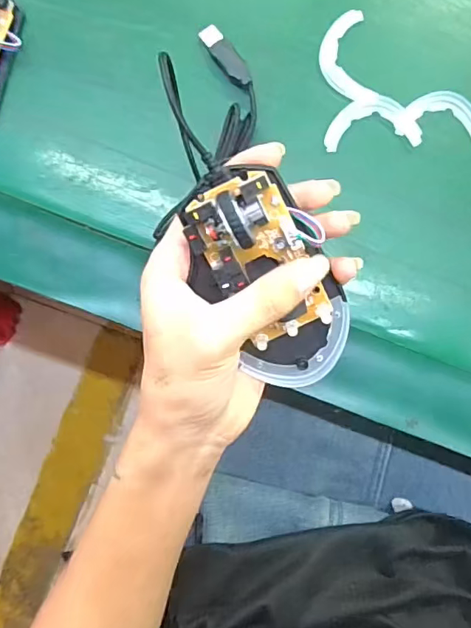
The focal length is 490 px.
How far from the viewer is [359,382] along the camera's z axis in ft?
1.02

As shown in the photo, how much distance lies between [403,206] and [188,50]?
0.17 metres

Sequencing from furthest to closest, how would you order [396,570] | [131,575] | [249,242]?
[396,570] → [131,575] → [249,242]

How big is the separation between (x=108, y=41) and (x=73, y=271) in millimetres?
153

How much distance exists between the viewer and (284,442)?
386mm

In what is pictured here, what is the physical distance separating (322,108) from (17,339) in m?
0.92

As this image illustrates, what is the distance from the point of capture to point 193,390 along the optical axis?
0.23 m

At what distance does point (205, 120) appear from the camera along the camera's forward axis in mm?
310

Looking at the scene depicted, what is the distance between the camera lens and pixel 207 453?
261 mm

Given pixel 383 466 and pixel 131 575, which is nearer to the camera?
pixel 131 575

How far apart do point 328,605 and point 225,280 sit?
21.6 cm

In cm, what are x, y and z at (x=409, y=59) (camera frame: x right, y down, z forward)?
(12.1, -17.6, 32.6)

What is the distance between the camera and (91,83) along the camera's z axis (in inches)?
13.14

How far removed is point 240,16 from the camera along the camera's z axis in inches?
12.85

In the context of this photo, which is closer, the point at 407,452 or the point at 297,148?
the point at 297,148

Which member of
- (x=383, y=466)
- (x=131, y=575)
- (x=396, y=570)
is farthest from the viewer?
(x=383, y=466)

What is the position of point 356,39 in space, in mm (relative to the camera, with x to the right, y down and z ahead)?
(83, -186, 323)

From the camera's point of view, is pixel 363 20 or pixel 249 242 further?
pixel 363 20

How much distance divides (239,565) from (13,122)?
1.056 ft

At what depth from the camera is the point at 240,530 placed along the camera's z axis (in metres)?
0.34

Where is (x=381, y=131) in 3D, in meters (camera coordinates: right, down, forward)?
(0.099, -0.123, 0.321)

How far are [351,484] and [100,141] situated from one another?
12.13 inches

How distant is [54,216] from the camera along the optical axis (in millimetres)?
329
